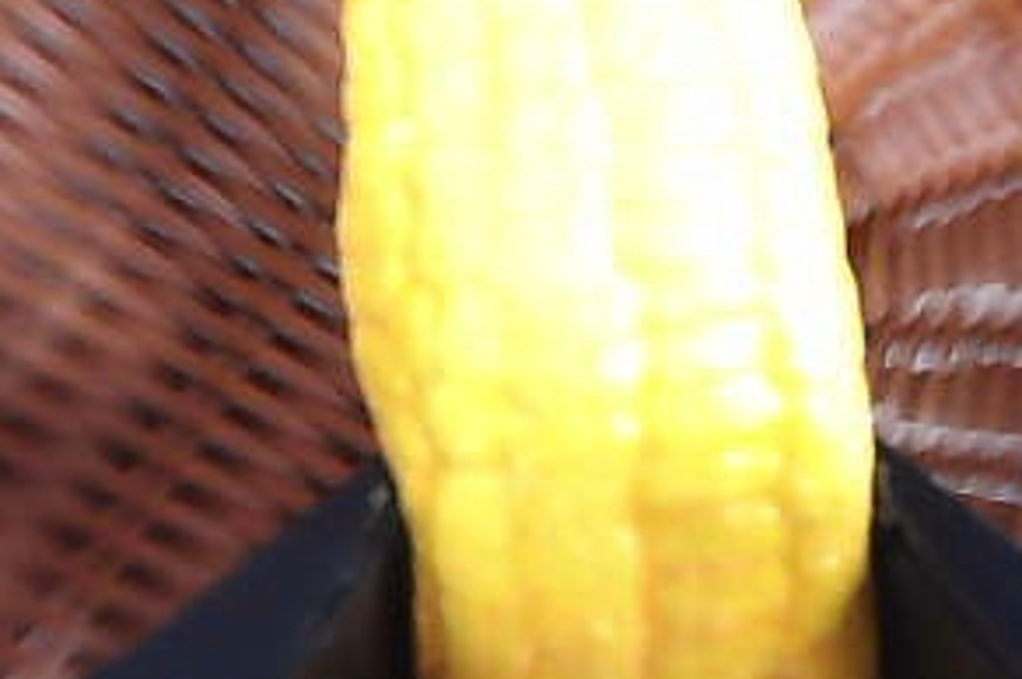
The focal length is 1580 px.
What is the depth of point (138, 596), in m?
0.210
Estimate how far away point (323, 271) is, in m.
0.232
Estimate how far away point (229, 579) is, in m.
0.093
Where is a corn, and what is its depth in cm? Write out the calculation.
Location: (596, 383)
Opposite edges: (357, 377), (861, 317)
Apparent size = sqrt((861 - 357)^2 + (377 - 317)^2) = 508 px
Actual size ≈ 3.5 cm
Distance from the camera = focal length * actual size / apparent size = 1580 * 3.5 / 508 = 10.9 cm
